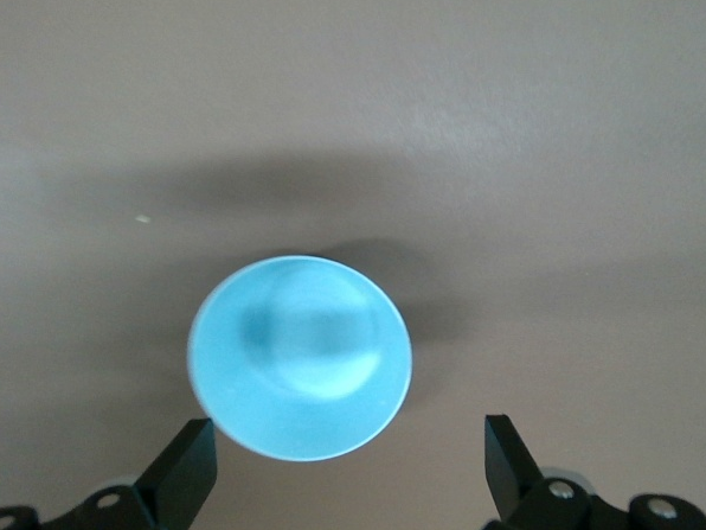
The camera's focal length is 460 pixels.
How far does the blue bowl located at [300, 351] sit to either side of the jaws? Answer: 1.6 inches to the left, more or less.
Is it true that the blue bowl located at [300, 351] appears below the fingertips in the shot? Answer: No.
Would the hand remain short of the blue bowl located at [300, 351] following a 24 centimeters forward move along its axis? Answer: No
